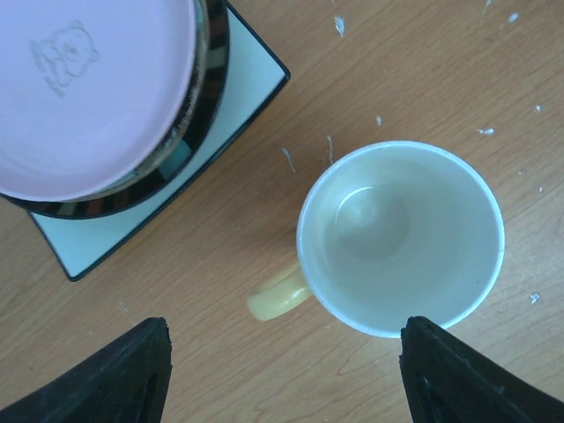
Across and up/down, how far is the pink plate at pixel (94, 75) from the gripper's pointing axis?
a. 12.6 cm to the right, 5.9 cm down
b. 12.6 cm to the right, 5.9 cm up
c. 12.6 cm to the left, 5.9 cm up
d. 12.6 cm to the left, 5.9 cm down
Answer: c. 12.6 cm to the left, 5.9 cm up
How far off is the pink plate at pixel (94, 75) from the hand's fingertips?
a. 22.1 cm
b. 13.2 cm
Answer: a. 22.1 cm
